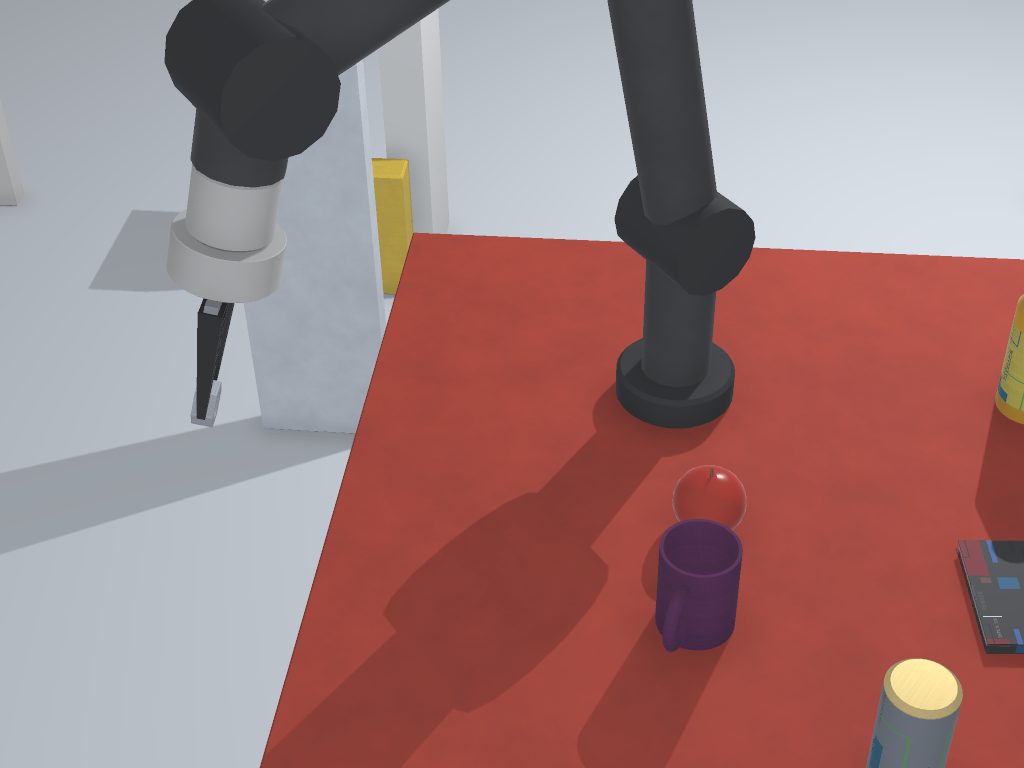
- Give me the depth of the mug seen at [696, 597]. Report lengths in m.
- Roughly 1.21 m.
- which one is more distant point [302, 28] or point [647, 440]
- Farther: point [647, 440]
- Camera distance of point [949, 401] (m)?
- The camera is 1.49 m from point [949, 401].
